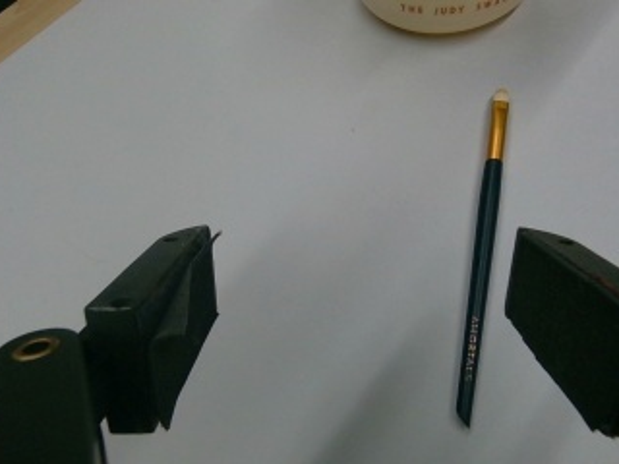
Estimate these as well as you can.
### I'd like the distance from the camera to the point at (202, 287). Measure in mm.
Roughly 92 millimeters.

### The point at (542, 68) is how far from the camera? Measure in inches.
Roughly 8.1 inches.

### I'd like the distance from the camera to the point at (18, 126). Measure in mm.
Roughly 255 millimeters.

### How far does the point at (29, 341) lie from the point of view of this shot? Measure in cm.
Roughly 6.7 centimeters.

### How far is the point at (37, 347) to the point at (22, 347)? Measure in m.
Roughly 0.002 meters.

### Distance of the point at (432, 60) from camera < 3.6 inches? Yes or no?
No.

